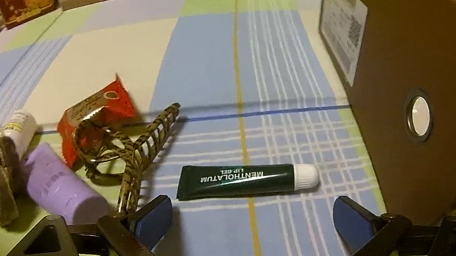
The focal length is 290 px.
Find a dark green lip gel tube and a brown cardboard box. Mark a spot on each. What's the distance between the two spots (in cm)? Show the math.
Dark green lip gel tube: pixel (261, 179), depth ≈ 15.9 cm
Brown cardboard box: pixel (403, 31), depth ≈ 12.3 cm
Gap in the image plane ≈ 10.3 cm
Depth gap = 15.9 - 12.3 = 3.6 cm
Total distance = sqrt(gap in the image plane^2 + depth gap^2) = sqrt(10.3^2 + 3.6^2) = 10.9 cm
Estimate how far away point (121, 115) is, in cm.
18.3
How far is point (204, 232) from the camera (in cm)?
14.7
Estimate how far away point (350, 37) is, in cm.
19.7
